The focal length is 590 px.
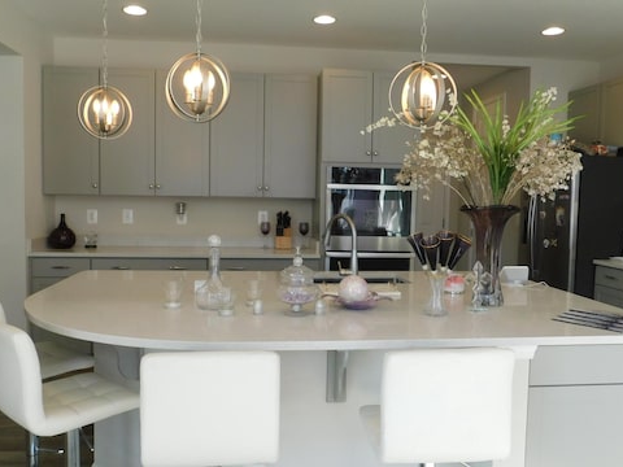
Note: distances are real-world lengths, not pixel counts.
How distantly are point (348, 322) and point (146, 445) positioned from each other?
2.58 ft

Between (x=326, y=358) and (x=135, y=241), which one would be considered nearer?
(x=326, y=358)

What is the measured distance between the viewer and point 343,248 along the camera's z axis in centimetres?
467

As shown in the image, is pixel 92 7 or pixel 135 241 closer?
pixel 92 7

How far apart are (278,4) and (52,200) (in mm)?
2531

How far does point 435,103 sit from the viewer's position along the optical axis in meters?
2.72

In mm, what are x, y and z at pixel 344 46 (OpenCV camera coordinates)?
(278, -1577, 4929)

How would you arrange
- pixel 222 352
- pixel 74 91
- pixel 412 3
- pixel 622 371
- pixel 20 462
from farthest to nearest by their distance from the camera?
pixel 74 91 → pixel 412 3 → pixel 20 462 → pixel 622 371 → pixel 222 352

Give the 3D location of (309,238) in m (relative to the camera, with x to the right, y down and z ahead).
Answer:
(-0.02, 0.04, 5.09)

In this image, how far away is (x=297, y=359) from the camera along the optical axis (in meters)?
2.19

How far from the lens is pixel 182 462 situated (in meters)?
1.61

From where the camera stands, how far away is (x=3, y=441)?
2.97m

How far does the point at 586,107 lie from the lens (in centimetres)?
504

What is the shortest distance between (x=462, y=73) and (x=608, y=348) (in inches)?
173

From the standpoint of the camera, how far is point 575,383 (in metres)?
2.07

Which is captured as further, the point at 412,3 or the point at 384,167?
the point at 384,167

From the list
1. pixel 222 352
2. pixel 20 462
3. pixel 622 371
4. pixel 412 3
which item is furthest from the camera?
pixel 412 3

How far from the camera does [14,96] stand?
4156 millimetres

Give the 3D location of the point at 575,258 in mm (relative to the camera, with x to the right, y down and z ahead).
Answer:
(1939, 186, 4323)

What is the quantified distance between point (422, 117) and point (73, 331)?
1.78m

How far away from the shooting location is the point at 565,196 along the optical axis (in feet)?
14.2

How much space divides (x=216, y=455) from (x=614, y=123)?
4.29m

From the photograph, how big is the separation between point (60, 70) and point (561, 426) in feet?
14.0
